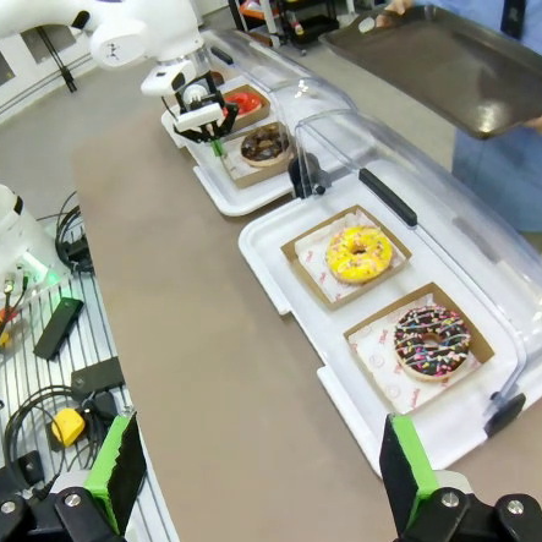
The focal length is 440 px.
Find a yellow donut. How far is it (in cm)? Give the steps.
Position in the image: (360, 250)
Edges: (331, 267), (387, 239)
Size in the image = √((387 − 331)² + (267 − 239)²) = 63 px
True size ≈ 8.9 cm
Depth = focal length × true size ÷ size in the image = 440 × 8.9 ÷ 63 = 62.2 cm
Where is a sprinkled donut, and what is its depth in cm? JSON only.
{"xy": [431, 333], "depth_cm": 49.8}
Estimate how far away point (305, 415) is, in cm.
53.0
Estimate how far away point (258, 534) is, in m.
0.464
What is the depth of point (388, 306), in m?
0.553
